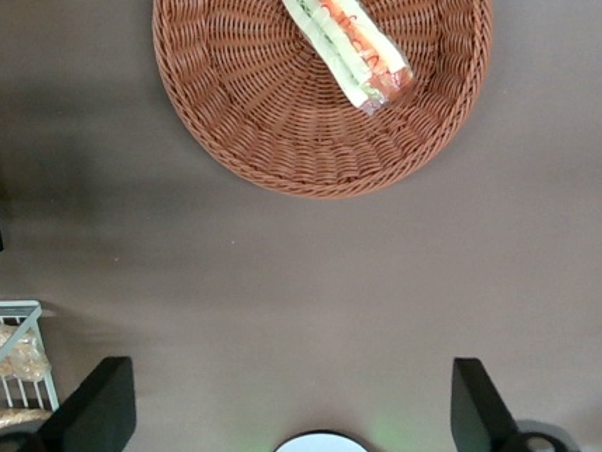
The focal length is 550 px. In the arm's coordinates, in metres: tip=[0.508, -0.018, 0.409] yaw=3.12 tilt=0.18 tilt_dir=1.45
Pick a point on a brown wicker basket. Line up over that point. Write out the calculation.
Brown wicker basket: pixel (251, 90)
Going straight down, the gripper lands at: (330, 110)
Gap right in the picture ≈ -0.075 m
Gap up in the picture ≈ 0.019 m
Picture right, in the arm's axes = (cos(yaw), sin(yaw)) = (cos(3.12), sin(3.12)) = (-1.000, 0.022)
Picture up, in the arm's axes = (-sin(yaw), cos(yaw)) = (-0.022, -1.000)
Move = gap right × picture right + gap up × picture up = -0.075 × (-1.000, 0.022) + 0.019 × (-0.022, -1.000) = (0.075, -0.021) m
New position = tip + move = (0.508, -0.018) + (0.075, -0.021) = (0.583, -0.039) m
Length of the move = √(0.075² + (-0.021)²) = 0.078 m
Lined up before moving (within 0.02 m)? 0.078 ≥ 0.02, so no
